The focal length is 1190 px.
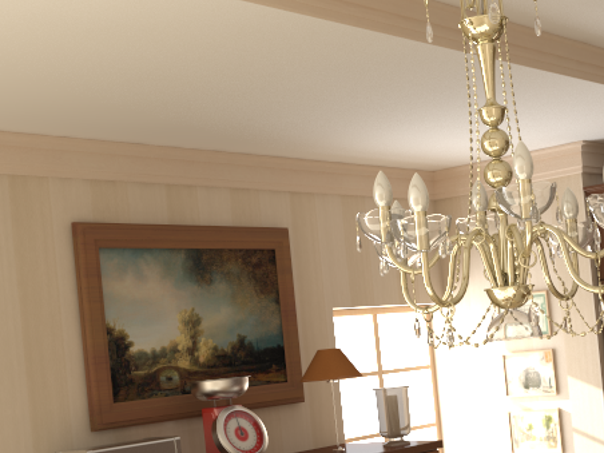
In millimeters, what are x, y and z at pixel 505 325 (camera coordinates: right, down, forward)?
(346, 167, 1988)

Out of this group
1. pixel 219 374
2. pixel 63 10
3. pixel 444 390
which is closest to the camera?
pixel 63 10

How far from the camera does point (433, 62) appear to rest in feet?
11.0

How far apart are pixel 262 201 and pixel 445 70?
54.5 inches

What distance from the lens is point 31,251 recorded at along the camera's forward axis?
388cm

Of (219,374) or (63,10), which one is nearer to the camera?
(63,10)

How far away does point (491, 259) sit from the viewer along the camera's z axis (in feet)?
6.75

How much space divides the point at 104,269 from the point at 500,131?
2.26 metres

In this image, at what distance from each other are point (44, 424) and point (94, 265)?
542 millimetres

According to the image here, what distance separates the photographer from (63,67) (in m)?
3.11

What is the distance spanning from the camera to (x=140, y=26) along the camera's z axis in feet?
9.18

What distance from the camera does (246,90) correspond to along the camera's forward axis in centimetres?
351

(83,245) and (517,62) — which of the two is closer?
(517,62)

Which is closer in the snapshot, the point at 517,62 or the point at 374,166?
the point at 517,62

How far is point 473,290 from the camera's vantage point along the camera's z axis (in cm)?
530

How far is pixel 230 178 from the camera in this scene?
178 inches

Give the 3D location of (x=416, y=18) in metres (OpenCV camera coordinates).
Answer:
(0.29, -0.53, 3.07)

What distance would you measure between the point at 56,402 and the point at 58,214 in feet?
2.00

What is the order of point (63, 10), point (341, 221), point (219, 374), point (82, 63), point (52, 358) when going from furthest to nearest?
point (341, 221) → point (219, 374) → point (52, 358) → point (82, 63) → point (63, 10)

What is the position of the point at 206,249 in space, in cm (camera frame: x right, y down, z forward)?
(-34, 9, 438)

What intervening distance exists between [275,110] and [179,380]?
1.04m

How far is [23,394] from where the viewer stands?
378cm

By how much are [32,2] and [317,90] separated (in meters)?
1.17
